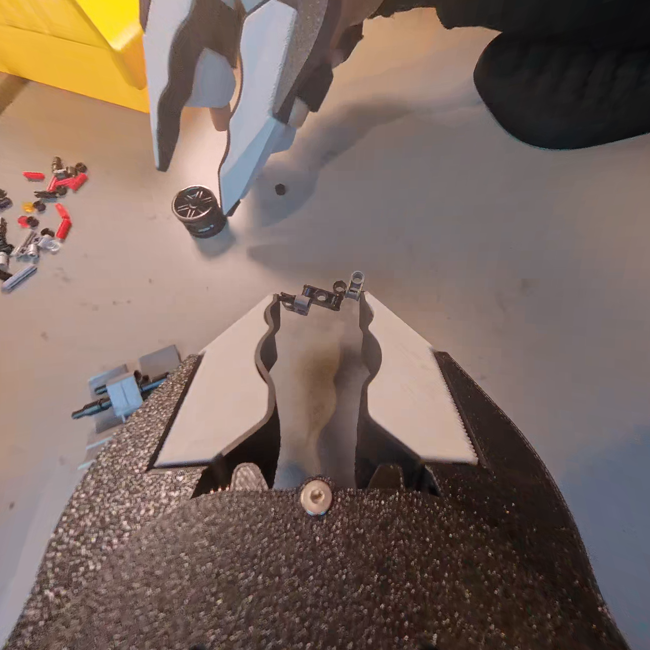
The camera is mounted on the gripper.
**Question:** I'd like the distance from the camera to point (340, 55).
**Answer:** Maybe 18.4 centimetres.

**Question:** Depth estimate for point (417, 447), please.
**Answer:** Looks like 6.5 centimetres.

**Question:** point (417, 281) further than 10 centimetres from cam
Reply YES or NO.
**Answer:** YES.

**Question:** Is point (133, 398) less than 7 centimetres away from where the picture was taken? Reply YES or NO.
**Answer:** NO.

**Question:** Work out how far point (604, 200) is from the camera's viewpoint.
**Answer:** It's roughly 18.6 centimetres from the lens.

